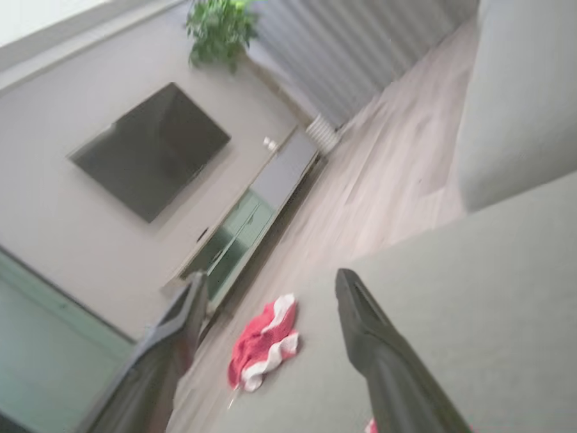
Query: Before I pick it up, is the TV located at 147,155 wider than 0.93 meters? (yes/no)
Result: No
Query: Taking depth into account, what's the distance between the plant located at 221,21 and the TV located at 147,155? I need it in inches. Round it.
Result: ~63 inches
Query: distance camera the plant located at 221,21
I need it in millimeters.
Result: 2971 millimeters from the camera.
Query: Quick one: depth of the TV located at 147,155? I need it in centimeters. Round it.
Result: About 253 centimeters from the camera.
